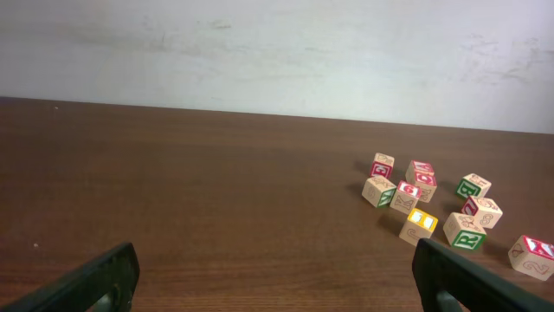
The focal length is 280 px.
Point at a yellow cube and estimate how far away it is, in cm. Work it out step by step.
Location: (420, 224)
Edge pixels: (411, 243), (426, 212)
Apparent span = sqrt((426 - 411)**2 + (243 - 212)**2) = 34 px
True span ~ 4.2 cm
Depth = focal length * true span / apparent span = 280 * 4.2 / 34 = 34.6 cm
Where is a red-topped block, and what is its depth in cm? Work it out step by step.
Location: (532, 255)
Edge pixels: (527, 274), (538, 240)
Apparent span = sqrt((538 - 527)**2 + (274 - 240)**2) = 36 px
True span ~ 4.2 cm
Depth = focal length * true span / apparent span = 280 * 4.2 / 36 = 32.7 cm
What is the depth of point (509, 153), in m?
0.604
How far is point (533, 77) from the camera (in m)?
0.649
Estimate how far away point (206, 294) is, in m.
0.258
